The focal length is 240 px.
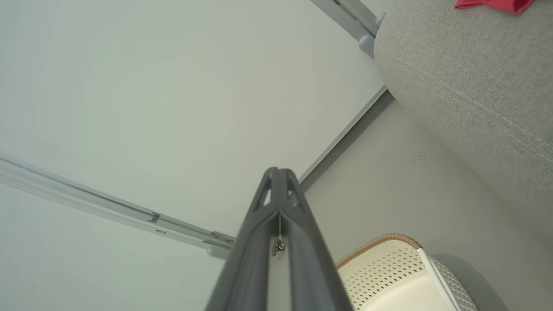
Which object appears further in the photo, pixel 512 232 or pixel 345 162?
pixel 345 162

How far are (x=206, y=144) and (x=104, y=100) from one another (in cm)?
33.2

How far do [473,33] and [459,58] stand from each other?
0.024 metres

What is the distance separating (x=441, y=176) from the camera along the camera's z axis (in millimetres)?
550

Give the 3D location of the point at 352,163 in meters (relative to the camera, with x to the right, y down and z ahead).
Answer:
(0.261, 0.028, 0.834)

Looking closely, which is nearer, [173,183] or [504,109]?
[504,109]

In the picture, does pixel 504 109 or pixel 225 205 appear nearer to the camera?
pixel 504 109

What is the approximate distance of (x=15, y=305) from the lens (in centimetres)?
64.1

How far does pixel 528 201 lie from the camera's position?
19.4 centimetres

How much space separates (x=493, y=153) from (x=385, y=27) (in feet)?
0.901

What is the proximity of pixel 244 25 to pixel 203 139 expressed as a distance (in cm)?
37.9

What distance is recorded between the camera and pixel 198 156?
0.852m

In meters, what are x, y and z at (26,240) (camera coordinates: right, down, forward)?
(-0.725, 0.247, 0.647)

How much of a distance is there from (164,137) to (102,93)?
21.8 cm

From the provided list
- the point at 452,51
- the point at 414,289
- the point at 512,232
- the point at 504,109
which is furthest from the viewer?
the point at 414,289

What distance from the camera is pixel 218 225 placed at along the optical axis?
1.061 m

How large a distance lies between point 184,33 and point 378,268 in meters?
0.734

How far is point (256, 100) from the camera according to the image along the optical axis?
2.465 feet

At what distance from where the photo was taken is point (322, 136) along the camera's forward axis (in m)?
0.838

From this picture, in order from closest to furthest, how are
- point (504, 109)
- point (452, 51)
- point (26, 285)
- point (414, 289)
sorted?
point (504, 109) → point (452, 51) → point (414, 289) → point (26, 285)

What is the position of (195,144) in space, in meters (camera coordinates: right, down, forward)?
(-0.281, -0.039, 0.823)

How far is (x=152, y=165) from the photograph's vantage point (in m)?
0.857

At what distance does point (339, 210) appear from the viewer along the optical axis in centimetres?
78.9
